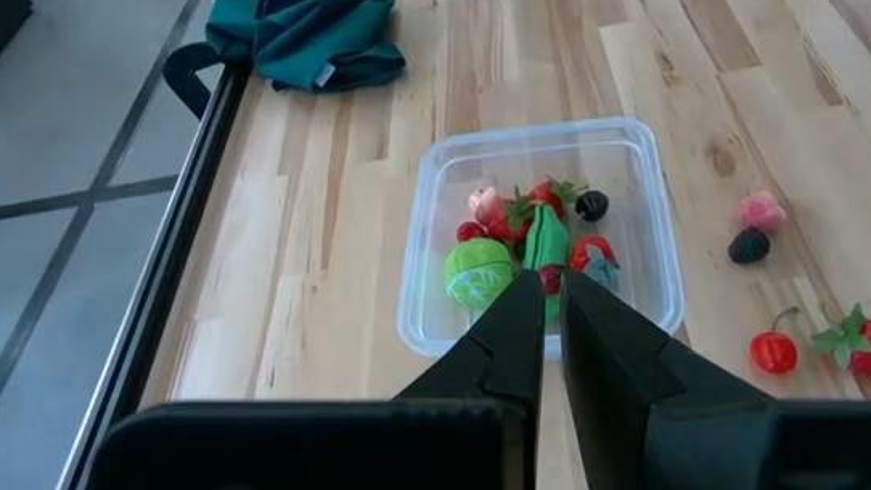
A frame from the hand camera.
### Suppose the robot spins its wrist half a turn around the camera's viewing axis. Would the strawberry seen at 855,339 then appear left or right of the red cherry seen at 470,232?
left

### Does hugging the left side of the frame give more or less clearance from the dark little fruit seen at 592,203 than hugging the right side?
more

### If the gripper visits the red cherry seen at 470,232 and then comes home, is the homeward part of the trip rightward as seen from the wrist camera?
yes

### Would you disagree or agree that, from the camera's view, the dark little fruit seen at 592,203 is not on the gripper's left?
agree

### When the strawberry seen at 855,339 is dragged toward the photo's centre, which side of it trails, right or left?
right

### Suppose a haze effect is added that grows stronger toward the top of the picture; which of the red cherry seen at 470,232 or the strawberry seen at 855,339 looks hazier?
the red cherry

